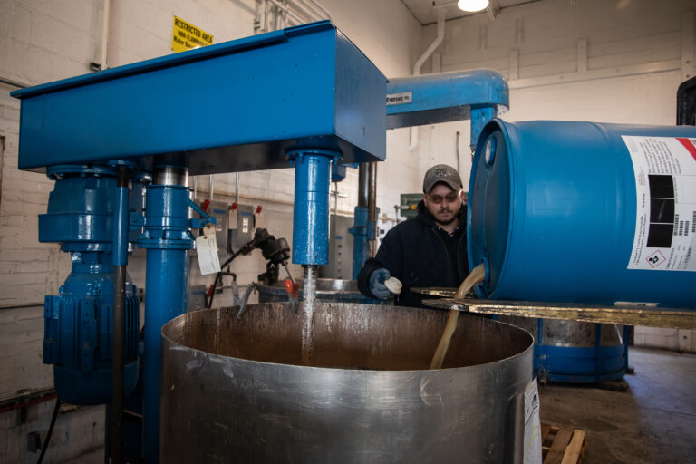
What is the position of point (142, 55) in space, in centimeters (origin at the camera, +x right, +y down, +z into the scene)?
(-115, -99, 231)

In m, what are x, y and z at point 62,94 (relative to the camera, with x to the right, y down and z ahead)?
(-0.82, -0.39, 1.18)

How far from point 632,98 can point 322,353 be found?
5630mm

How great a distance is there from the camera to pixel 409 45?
232 inches

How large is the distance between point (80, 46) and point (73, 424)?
1877mm

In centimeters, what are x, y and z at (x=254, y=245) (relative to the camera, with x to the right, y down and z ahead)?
(-61, 9, 268)

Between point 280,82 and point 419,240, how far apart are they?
1.21 meters

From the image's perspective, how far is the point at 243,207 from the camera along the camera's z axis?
2.94m

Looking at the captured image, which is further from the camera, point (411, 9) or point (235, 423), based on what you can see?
point (411, 9)

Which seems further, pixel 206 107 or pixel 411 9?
pixel 411 9

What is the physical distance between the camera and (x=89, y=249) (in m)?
1.23

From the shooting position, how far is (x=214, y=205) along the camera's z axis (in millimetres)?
2691

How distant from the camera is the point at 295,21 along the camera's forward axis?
344 cm

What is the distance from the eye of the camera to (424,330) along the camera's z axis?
1071 mm

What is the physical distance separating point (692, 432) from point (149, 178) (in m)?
3.37

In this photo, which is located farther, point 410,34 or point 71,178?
point 410,34

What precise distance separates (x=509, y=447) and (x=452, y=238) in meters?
1.26

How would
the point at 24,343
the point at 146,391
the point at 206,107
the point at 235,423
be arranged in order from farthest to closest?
the point at 24,343
the point at 146,391
the point at 206,107
the point at 235,423

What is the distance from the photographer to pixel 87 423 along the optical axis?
2.12 metres

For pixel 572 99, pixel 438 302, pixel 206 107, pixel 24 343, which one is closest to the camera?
pixel 438 302

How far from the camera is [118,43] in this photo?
2197 millimetres

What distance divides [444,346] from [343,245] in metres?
3.17

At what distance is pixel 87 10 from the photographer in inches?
80.7
